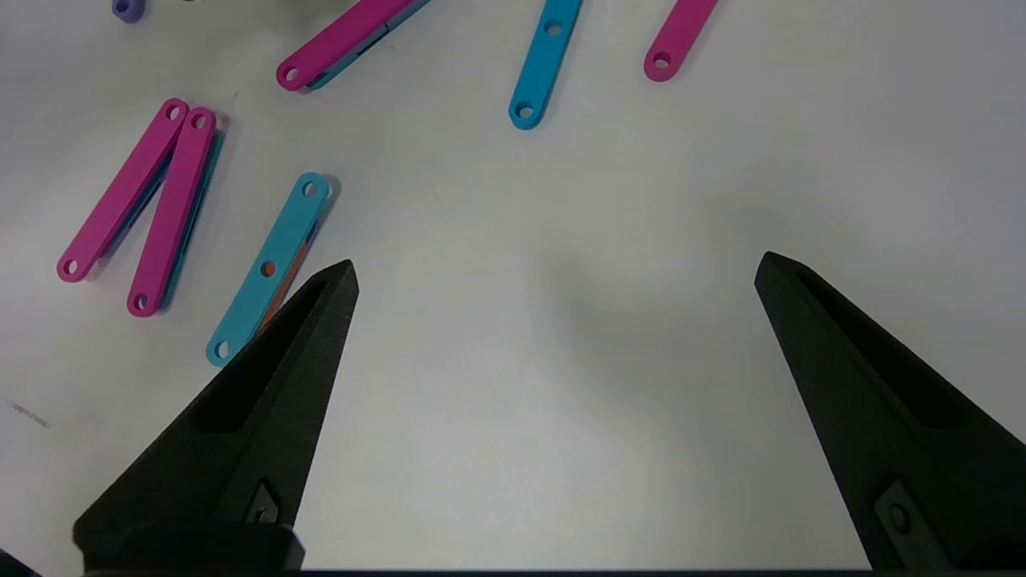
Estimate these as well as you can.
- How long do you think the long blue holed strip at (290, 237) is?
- about 117 millimetres
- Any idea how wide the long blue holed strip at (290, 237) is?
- about 23 millimetres
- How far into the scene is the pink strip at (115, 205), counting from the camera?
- about 311 millimetres
